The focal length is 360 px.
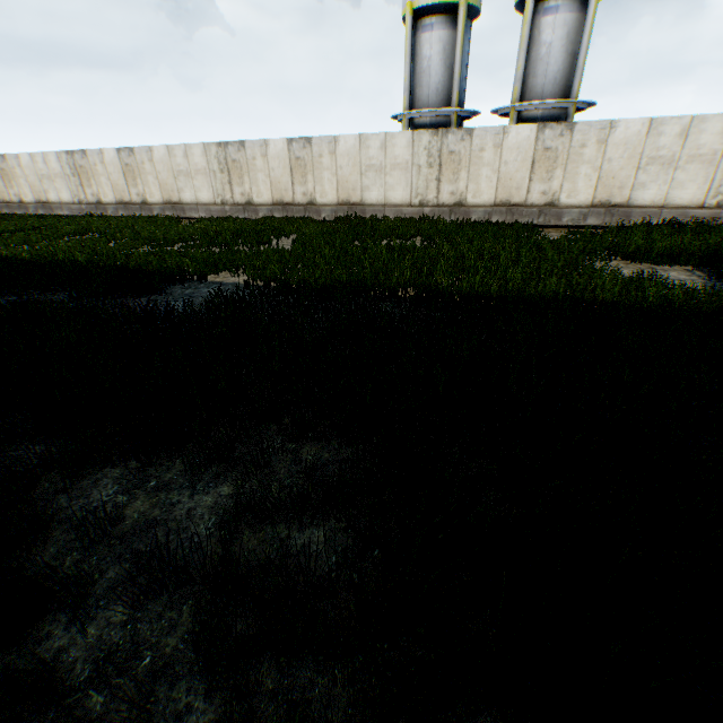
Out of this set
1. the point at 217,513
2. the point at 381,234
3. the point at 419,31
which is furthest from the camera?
the point at 419,31

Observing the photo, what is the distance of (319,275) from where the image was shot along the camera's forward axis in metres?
8.50

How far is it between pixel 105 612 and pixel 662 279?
1006 cm

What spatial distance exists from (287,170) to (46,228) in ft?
36.7

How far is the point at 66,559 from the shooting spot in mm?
2498

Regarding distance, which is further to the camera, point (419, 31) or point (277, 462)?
point (419, 31)

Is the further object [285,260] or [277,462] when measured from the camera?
[285,260]

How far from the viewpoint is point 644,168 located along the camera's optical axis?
533 inches

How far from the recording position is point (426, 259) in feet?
30.5

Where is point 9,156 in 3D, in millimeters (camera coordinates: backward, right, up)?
(-23453, -22830, 13302)

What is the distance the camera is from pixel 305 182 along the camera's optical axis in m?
17.9

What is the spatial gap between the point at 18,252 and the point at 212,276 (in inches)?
295

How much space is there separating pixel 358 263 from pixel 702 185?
13687 mm

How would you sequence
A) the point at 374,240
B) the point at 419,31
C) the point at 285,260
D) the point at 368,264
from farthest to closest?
the point at 419,31 > the point at 374,240 > the point at 285,260 > the point at 368,264

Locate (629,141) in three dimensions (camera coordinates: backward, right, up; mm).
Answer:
(-13336, 9898, 8106)

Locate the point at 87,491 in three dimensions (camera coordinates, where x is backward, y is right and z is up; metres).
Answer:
(-3.03, -2.30, -1.09)

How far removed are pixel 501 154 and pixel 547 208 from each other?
2939 millimetres

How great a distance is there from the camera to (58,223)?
16859 millimetres

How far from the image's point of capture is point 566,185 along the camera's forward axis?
14.5 meters

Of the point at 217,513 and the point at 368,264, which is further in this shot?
the point at 368,264

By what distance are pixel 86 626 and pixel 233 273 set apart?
8.08m

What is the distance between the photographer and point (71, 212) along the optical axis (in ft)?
78.1

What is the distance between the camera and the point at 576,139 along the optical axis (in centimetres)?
1380
